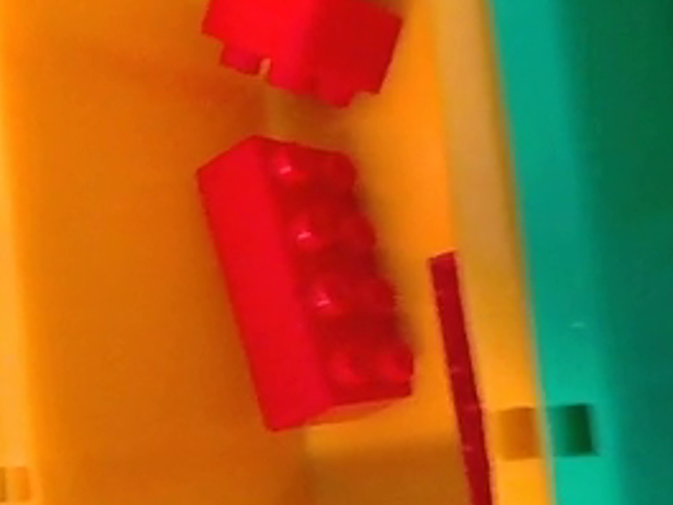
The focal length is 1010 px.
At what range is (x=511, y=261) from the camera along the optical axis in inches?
5.32

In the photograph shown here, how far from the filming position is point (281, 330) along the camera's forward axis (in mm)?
222

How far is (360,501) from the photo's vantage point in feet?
0.803

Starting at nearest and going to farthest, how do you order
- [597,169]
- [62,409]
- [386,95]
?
[597,169] → [62,409] → [386,95]

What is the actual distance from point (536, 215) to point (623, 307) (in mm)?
17

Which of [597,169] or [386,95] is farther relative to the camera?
[386,95]

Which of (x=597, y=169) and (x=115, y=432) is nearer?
(x=597, y=169)

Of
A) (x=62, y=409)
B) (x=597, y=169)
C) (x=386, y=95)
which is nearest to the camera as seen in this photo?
(x=597, y=169)

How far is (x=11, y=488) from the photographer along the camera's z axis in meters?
0.206

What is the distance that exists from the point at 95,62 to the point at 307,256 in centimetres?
6.2

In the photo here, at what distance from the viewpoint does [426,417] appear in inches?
9.21

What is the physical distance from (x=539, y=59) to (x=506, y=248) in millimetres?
25

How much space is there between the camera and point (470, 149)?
0.140 m

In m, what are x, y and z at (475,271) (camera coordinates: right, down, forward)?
(0.019, 0.003, 0.139)

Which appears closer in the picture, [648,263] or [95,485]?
[648,263]

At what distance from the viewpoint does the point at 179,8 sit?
0.245 meters

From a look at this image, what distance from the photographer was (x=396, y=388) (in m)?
0.231

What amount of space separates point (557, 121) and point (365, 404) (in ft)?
0.358

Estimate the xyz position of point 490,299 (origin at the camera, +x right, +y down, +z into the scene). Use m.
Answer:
(0.021, 0.007, 0.137)

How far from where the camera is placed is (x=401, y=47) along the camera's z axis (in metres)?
0.243

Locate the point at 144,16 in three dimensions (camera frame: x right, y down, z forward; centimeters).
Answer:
(-4.3, -5.3, 24.0)

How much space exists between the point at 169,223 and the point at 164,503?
0.063m
